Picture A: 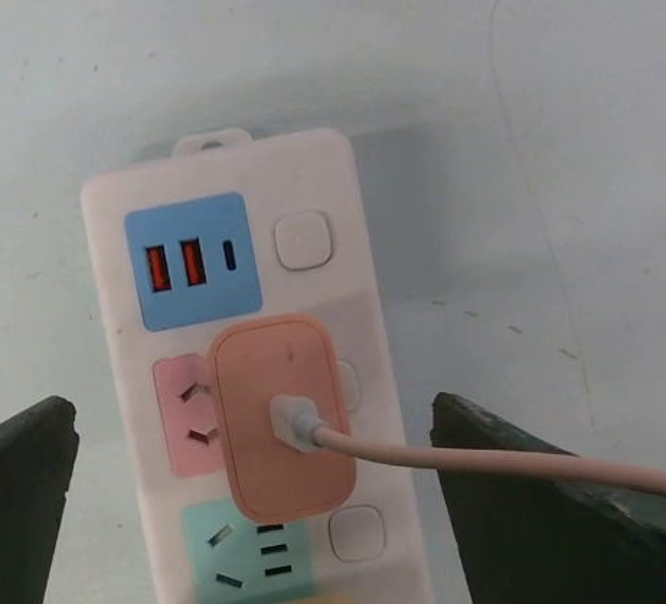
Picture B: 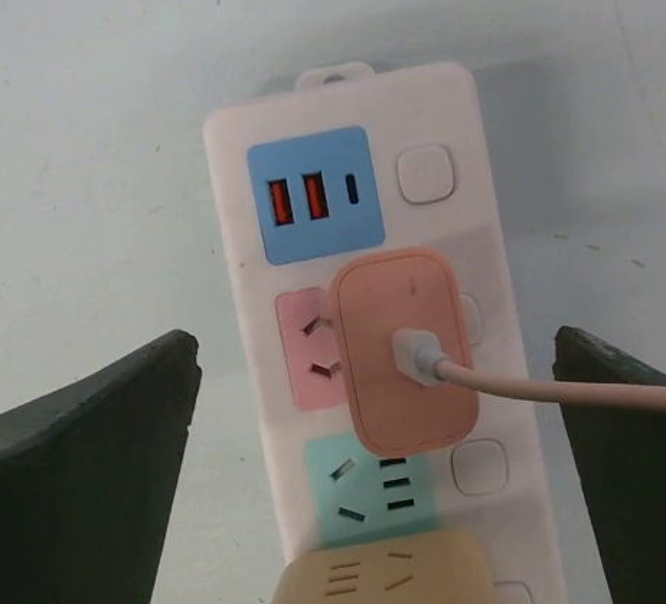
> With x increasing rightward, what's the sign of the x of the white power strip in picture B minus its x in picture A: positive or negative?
positive
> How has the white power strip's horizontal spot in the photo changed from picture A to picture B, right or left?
right
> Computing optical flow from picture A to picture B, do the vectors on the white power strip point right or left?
right
